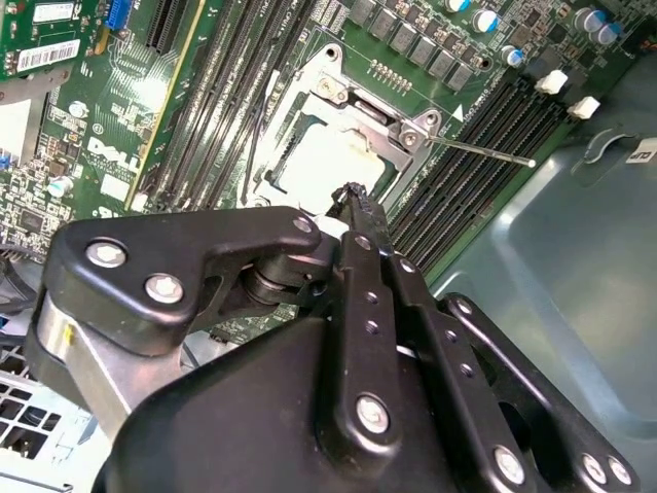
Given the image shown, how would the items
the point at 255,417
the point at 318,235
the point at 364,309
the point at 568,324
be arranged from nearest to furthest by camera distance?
the point at 255,417 < the point at 364,309 < the point at 318,235 < the point at 568,324

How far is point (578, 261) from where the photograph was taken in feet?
0.552

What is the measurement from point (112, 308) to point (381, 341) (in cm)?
5.0

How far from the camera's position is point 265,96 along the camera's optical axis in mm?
190

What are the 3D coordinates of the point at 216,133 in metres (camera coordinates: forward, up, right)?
(0.198, 0.055, -0.055)

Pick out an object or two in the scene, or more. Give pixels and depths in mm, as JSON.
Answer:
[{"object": "cpu", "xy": [326, 164], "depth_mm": 201}]

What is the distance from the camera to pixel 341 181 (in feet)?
0.677

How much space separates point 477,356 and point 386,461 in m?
0.061

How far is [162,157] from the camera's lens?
0.659 feet

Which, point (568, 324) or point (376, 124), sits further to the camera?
point (376, 124)

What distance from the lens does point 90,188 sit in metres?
0.218

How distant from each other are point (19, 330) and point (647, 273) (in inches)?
13.69

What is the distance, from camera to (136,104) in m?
0.194

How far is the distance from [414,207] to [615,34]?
0.369 feet

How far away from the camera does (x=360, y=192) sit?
0.167m

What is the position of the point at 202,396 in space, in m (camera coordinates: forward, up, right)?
(0.062, -0.023, -0.019)

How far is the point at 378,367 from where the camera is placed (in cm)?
7.5

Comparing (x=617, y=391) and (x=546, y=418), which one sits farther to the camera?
(x=617, y=391)
